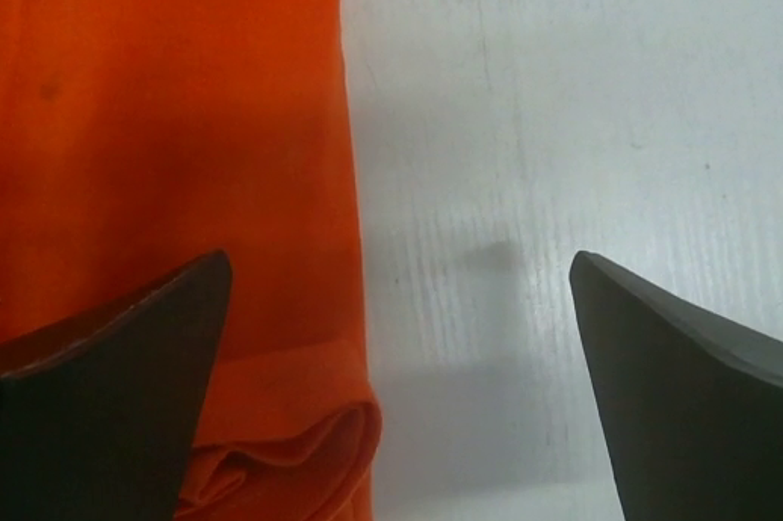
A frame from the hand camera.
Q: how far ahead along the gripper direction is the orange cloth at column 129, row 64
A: 4.8 cm.
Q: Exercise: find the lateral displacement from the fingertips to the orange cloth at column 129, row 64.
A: Left by 7.2 cm.
